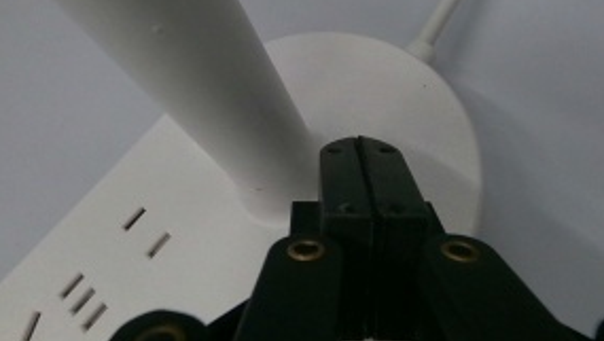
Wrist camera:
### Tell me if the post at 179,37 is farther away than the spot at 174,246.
No

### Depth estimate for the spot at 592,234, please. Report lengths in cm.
12.4 cm

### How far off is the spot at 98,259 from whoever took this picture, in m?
0.130 m

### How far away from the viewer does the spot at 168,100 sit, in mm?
78 mm

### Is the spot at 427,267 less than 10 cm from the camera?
Yes

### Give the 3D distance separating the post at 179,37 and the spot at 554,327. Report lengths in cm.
6.2 cm

